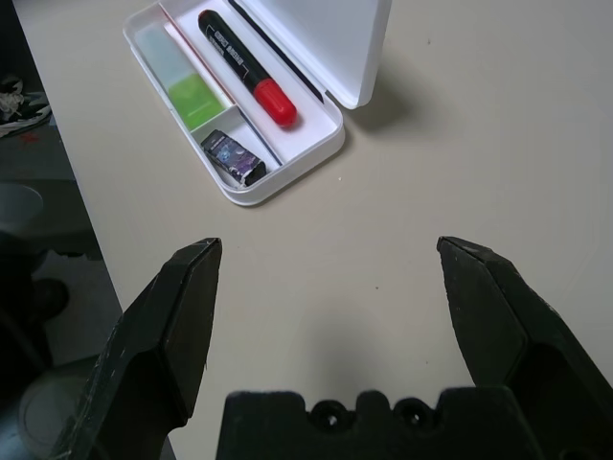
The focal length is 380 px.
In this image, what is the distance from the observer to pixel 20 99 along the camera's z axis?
128.1 centimetres

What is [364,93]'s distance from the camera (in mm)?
210

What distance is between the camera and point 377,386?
7.09 inches

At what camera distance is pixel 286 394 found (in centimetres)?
6.3

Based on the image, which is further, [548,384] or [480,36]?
[480,36]

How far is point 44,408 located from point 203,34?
12.85 inches

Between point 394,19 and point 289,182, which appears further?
point 394,19

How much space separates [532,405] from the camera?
0.259ft

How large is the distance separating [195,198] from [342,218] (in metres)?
0.09

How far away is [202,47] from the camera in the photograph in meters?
0.29

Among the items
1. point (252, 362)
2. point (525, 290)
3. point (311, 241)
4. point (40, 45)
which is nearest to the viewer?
point (525, 290)

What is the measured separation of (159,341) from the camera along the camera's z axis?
78 mm

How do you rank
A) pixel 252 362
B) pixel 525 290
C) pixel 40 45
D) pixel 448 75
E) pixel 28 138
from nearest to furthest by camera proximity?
pixel 525 290 < pixel 252 362 < pixel 448 75 < pixel 40 45 < pixel 28 138

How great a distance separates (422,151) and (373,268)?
0.08 m

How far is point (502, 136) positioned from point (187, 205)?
0.639 ft

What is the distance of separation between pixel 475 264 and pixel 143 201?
0.679 ft

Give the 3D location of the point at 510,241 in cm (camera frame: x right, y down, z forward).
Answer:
(11.1, 0.6, 19.7)

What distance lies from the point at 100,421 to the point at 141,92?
0.27 meters

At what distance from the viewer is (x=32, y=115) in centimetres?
129.2

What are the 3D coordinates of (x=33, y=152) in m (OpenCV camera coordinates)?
(-0.908, -0.263, 1.272)

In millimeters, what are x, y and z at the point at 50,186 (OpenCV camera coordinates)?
(-295, -52, 441)

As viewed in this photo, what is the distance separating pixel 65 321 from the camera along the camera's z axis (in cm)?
99.9

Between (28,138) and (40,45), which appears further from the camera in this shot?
(28,138)
